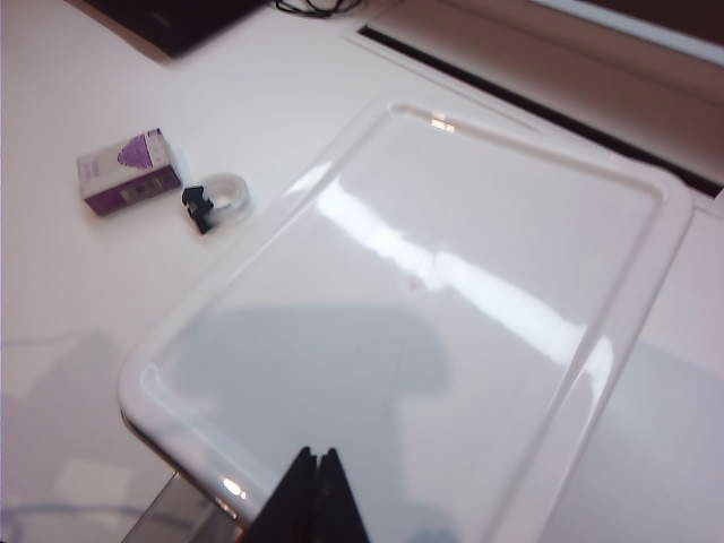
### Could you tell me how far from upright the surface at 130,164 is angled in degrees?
~88°.

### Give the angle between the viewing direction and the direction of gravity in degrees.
~35°.

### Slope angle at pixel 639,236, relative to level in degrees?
~1°.

